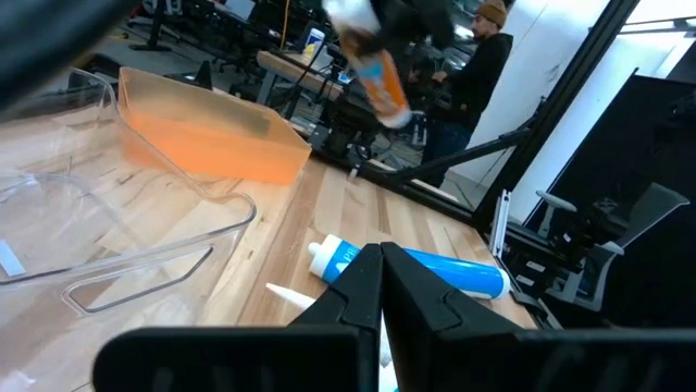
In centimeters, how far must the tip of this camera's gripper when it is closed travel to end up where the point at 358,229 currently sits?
43.1

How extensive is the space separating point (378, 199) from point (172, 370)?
2.181ft

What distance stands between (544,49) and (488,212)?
135.05 inches

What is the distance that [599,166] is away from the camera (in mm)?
1813

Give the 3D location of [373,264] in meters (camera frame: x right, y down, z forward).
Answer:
(0.006, 0.016, 0.088)

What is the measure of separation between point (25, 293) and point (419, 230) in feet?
1.752

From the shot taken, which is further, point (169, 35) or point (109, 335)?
point (169, 35)

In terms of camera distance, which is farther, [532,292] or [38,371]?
[532,292]

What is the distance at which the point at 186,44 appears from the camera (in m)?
3.714

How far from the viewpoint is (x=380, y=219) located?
611 mm

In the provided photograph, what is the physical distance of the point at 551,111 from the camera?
685 mm

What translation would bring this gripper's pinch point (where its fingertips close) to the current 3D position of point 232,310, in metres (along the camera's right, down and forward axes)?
(-0.111, 0.075, 0.188)

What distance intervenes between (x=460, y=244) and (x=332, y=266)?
1.239 feet

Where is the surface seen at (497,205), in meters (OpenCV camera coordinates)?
(0.317, 0.012, 0.758)

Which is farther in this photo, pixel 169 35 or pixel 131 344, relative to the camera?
pixel 169 35

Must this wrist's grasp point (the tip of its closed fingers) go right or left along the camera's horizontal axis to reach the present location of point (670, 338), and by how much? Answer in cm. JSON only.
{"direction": "right", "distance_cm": 2.2}

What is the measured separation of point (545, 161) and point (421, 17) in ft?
8.408

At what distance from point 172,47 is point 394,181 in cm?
397.3

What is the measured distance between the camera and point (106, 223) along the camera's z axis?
1.056 feet

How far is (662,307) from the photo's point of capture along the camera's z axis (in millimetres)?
1515

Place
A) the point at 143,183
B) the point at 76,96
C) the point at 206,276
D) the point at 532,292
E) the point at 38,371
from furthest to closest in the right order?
the point at 532,292 → the point at 76,96 → the point at 143,183 → the point at 206,276 → the point at 38,371

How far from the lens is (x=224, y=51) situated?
364.4 centimetres

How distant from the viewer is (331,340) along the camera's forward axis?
0.035 m

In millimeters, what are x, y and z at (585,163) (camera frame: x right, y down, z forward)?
(1304, -200, 1939)

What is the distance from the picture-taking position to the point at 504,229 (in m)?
0.723

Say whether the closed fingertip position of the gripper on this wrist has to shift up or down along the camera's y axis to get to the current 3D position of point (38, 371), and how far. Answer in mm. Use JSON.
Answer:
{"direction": "down", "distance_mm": 79}

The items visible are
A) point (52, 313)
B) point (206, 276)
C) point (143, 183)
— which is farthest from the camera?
point (143, 183)
